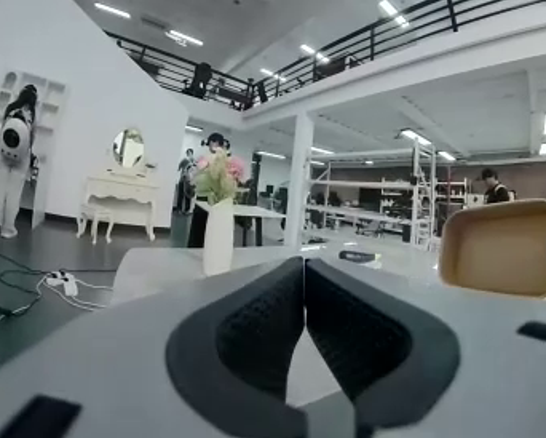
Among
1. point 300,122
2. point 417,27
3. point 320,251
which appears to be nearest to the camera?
point 320,251

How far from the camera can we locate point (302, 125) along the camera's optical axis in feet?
12.00

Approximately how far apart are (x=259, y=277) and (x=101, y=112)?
12.239 ft

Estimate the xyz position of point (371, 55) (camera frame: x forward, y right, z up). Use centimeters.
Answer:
(268.9, 139.9, 226.2)

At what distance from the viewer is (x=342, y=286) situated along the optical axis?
0.09 metres

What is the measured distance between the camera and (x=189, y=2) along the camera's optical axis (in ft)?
12.91

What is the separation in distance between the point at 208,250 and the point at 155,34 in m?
6.37

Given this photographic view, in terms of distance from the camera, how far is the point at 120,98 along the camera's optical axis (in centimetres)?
279.4

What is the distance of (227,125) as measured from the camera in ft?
16.01

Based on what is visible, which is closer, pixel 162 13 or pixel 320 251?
pixel 320 251

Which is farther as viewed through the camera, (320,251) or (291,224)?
(291,224)

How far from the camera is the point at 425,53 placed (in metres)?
1.91

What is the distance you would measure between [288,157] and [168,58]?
11.639ft

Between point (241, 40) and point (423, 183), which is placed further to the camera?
point (241, 40)

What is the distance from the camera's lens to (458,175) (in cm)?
532.3

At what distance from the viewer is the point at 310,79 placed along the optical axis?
367.7 centimetres

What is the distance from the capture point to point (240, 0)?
3.91 m

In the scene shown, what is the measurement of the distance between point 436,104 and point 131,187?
4.71 m

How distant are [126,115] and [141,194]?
1.11 meters

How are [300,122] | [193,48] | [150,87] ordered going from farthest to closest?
[193,48]
[300,122]
[150,87]

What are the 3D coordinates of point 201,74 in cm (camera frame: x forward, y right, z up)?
(451.7, -163.7, 303.8)

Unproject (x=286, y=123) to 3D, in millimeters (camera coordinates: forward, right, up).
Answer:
(4395, 247, 1821)

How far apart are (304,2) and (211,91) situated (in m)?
2.78
